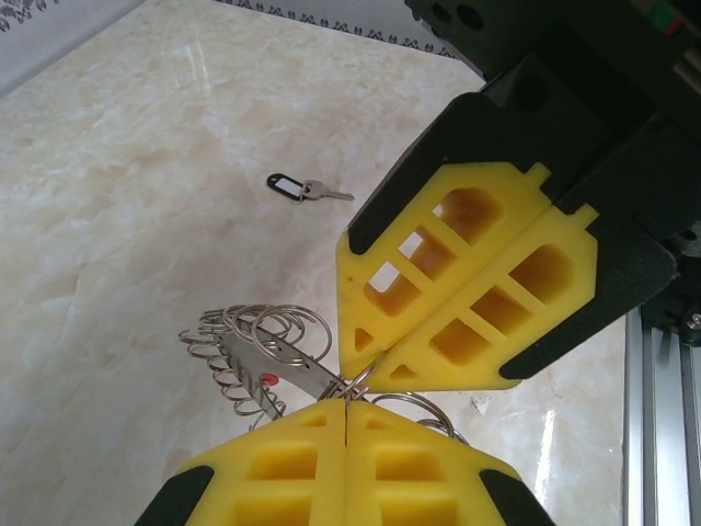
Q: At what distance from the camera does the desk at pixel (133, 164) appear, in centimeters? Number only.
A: 44.8
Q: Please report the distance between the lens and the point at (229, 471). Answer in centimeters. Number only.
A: 6.4
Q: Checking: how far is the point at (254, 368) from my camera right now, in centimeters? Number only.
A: 13.3
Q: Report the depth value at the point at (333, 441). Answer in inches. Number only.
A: 2.9
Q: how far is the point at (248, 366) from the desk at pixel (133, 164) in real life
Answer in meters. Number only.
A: 0.391
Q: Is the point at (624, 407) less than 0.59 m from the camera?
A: Yes
